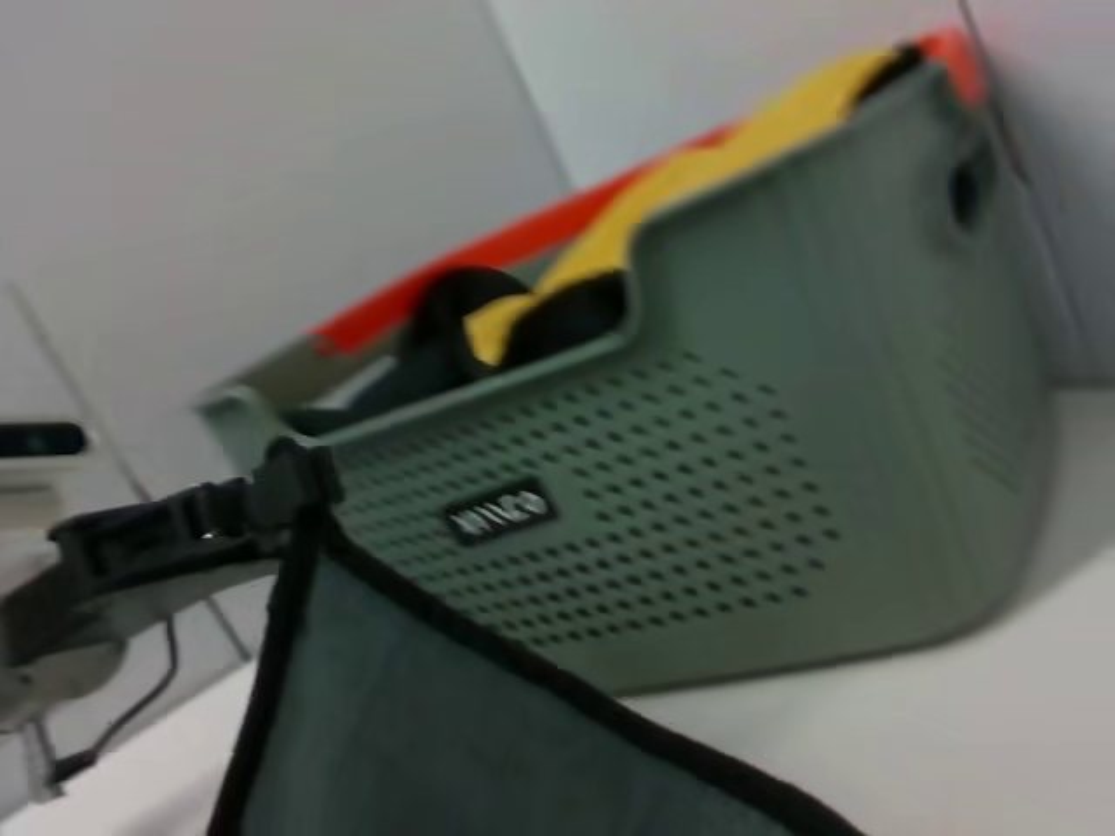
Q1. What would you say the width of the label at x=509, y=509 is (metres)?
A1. About 0.019 metres

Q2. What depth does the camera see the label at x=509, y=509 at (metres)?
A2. About 0.426 metres

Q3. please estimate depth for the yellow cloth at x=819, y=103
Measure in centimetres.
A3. About 39.8 centimetres

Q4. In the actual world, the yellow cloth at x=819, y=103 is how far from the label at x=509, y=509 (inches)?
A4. About 7.7 inches

